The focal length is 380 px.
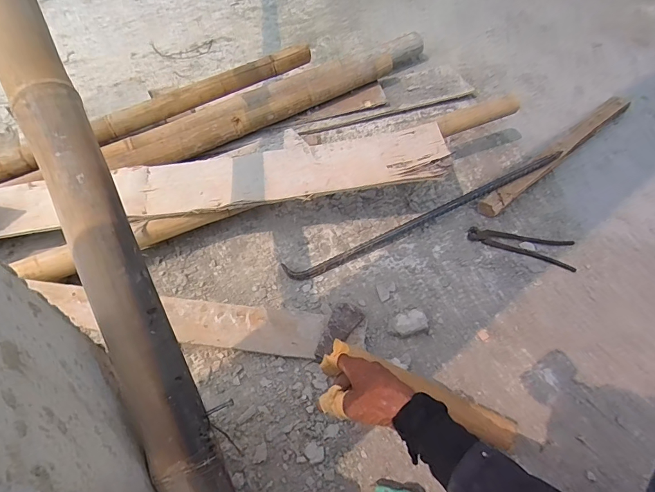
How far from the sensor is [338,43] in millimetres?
1466

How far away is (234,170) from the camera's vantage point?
856 millimetres

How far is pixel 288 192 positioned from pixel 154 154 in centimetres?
45.0

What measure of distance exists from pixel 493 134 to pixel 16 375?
3.627 feet

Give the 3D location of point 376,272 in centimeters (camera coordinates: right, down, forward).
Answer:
(10.4, 5.5, 81.3)

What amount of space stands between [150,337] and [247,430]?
1.066 feet

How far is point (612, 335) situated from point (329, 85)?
35.63 inches

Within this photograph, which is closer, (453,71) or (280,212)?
(280,212)

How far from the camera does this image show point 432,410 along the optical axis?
0.411 metres

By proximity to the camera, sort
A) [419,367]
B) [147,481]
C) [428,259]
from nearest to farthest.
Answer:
1. [147,481]
2. [419,367]
3. [428,259]

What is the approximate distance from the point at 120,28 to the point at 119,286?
1.821 m

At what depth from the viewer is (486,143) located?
1.030 m

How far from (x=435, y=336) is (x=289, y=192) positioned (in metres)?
0.401

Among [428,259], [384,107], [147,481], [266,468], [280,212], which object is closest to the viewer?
[147,481]

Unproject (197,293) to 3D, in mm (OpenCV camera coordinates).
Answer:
(-276, 101, 813)

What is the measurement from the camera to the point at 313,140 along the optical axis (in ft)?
3.505

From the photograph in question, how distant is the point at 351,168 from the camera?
0.816 metres

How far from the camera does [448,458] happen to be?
0.387m

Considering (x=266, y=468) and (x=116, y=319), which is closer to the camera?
(x=116, y=319)

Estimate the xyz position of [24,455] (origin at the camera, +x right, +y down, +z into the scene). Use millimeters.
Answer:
(-187, 130, 238)

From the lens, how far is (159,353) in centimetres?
39.0

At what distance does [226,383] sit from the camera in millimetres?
685

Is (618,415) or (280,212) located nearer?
(618,415)
